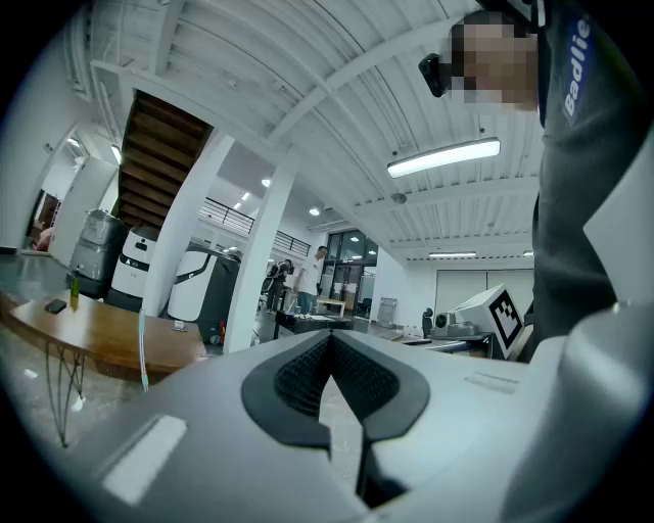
Compute the depth of point 290,329 in camera coordinates. (in centimeters) -> 152 cm
Which one is more distant from the lens: point 242,281 or point 428,177? -> point 428,177
Guess how far point 370,233 is from the lens. (in centimeters) -> 337 cm
How far does the camera sit from point 290,243? (in centimeters) -> 824 cm
Find the depth of point 231,338. (in centimeters) -> 121 cm
Next, the distance between point 290,243 and point 370,233. (in centimeters) -> 575 cm
